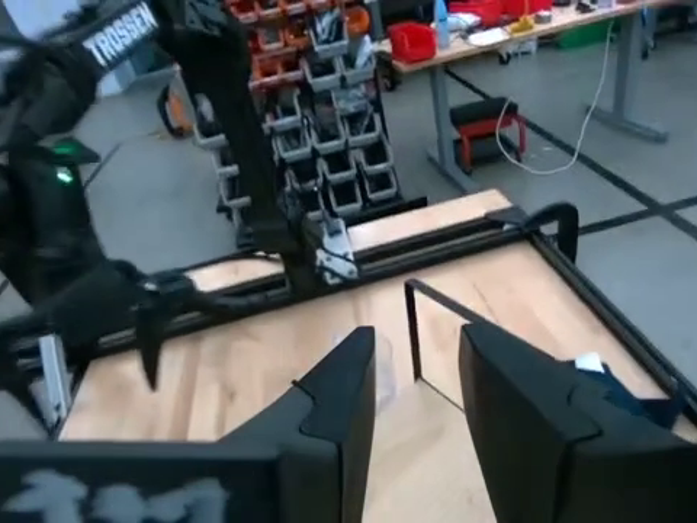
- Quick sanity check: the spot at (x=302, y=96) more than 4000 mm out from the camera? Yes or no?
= no
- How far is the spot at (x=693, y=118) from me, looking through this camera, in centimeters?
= 268.4
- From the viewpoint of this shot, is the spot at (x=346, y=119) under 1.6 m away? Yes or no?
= no
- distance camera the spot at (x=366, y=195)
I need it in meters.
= 2.374
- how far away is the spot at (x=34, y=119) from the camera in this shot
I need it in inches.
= 12.8
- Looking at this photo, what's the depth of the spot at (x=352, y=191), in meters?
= 2.376
